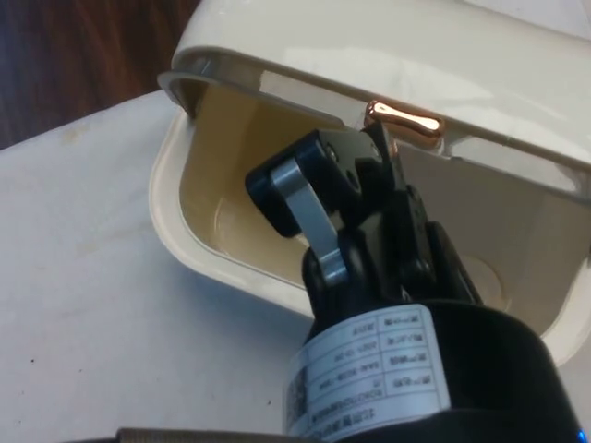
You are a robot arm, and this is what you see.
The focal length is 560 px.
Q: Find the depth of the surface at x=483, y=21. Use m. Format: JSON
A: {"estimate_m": 0.336}
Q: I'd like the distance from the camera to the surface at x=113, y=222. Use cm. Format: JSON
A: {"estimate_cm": 57.2}
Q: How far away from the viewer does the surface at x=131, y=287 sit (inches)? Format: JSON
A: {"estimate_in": 21.9}
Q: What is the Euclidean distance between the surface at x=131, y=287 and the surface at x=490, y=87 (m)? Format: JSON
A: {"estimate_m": 0.390}
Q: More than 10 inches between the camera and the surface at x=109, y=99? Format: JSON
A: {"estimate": true}
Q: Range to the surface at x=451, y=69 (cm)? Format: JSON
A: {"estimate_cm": 31.4}
